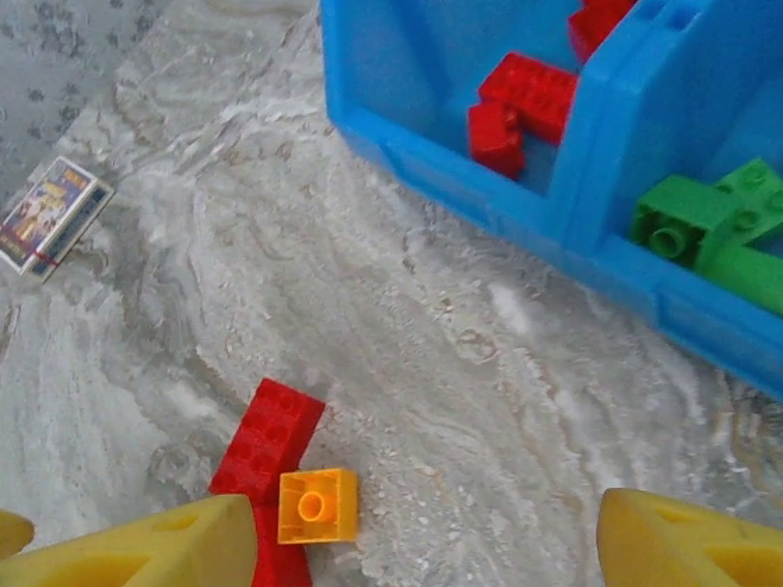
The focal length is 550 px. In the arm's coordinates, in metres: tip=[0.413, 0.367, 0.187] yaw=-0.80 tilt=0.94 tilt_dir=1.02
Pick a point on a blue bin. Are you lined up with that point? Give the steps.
Blue bin: pixel (448, 158)
Where the gripper would land, going straight down: (549, 553)
Offset right in the image ≈ -0.019 m
Offset up in the image ≈ 0.168 m
Image right, in the arm's axes = (cos(yaw), sin(yaw)) = (cos(-0.80), sin(-0.80)) = (0.697, -0.717)
Image up, in the arm's axes = (-sin(yaw), cos(yaw)) = (0.717, 0.697)
Move = offset right * image right + offset up * image up = -0.019 * (0.697, -0.717) + 0.168 * (0.717, 0.697) = (0.107, 0.131) m
Goal = tip + move = (0.413, 0.367) + (0.107, 0.131) = (0.520, 0.498) m
Length of the move = sqrt(0.107^2 + 0.131^2) = 0.169 m
Lined up (within 0.02 m)? 0.169 >= 0.02, so no
